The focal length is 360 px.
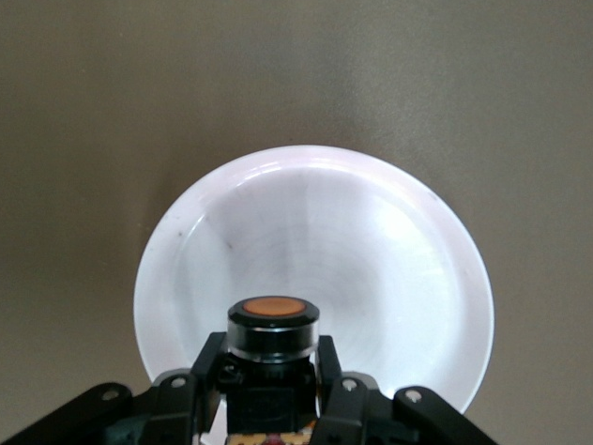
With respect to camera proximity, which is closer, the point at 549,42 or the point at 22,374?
the point at 549,42

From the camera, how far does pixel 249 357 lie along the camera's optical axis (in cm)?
13.1

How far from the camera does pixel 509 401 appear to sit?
202 millimetres

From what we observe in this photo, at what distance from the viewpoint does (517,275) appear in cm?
18.9

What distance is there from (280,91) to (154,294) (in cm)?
12.6

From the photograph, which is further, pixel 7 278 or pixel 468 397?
pixel 7 278

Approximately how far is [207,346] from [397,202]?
0.354 feet

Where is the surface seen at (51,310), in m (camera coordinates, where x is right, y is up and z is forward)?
(-0.148, -0.053, 0.218)

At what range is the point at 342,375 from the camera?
0.401ft

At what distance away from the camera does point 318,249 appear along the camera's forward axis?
0.190 m

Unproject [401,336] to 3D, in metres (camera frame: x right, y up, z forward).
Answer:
(0.056, -0.061, 0.194)

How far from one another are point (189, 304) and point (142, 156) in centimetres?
8.5

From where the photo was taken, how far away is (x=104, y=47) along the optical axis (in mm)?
187

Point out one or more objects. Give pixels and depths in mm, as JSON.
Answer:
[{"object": "orange switch", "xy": [273, 338], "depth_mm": 131}]

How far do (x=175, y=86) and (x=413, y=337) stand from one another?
18.2 centimetres

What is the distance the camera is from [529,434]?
0.670 feet

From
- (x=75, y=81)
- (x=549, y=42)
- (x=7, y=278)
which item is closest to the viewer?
(x=549, y=42)

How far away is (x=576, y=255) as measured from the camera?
0.184 meters
